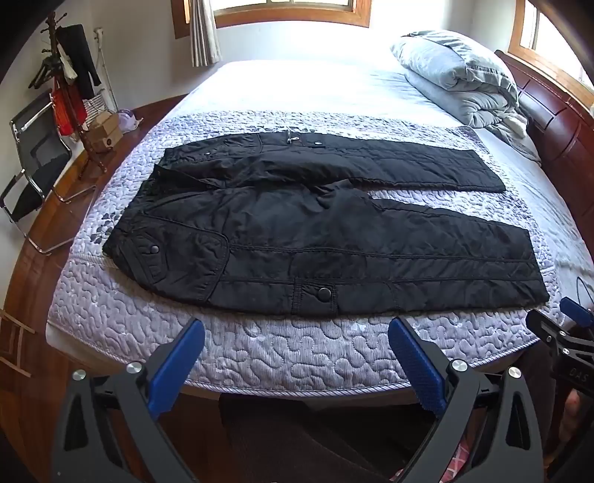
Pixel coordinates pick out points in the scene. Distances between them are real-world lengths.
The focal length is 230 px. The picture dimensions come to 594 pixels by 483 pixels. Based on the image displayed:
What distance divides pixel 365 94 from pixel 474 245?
2.504ft

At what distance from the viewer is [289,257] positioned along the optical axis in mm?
313

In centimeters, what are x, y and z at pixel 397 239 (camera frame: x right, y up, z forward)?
(15.7, 2.0, 32.7)

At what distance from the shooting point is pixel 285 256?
0.314 meters

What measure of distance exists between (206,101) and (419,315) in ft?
3.161

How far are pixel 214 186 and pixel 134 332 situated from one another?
0.933 feet

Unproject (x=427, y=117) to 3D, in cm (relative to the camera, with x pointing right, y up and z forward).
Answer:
(49.3, 50.3, 63.9)

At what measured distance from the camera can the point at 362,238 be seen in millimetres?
326

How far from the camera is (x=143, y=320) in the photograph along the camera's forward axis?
0.271 m

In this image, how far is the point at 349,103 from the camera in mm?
678

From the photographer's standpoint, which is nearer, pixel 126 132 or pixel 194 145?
pixel 194 145

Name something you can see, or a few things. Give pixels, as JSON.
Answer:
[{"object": "coat rack", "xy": [71, 82]}]

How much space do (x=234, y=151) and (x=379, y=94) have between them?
0.735 meters

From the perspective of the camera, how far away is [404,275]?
30.2 cm

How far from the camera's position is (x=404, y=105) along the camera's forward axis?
2.292 ft

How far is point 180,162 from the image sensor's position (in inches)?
16.49

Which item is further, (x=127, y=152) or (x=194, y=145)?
(x=127, y=152)
